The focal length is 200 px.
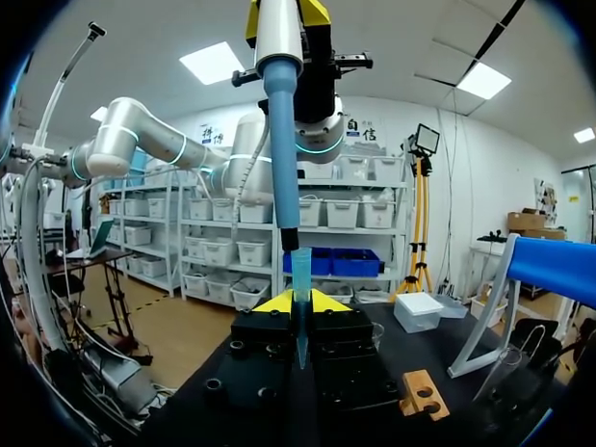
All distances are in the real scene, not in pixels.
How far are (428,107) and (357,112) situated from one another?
1083 mm

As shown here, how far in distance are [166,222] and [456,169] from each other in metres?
3.67

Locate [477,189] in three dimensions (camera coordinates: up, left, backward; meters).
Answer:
(0.445, -2.443, -1.938)

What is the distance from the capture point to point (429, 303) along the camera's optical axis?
42.8 cm

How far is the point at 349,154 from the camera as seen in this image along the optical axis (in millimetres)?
2202

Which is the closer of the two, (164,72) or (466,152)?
(164,72)

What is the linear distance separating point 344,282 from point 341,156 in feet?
4.34

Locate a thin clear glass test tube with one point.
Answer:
(301,326)

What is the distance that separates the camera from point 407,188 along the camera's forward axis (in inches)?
62.73

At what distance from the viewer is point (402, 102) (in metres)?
2.08

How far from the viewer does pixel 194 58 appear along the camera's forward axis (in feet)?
4.43

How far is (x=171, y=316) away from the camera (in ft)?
5.26

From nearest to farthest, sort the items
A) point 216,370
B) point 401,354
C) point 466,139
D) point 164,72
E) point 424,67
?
point 216,370 → point 401,354 → point 424,67 → point 164,72 → point 466,139

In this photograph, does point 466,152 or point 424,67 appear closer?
point 424,67

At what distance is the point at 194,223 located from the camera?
6.506 feet

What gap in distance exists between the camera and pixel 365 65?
0.495 ft

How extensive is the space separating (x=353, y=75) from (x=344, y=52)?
40.1 centimetres

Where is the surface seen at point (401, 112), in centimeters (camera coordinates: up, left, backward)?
(143.2, -132.7, -209.3)
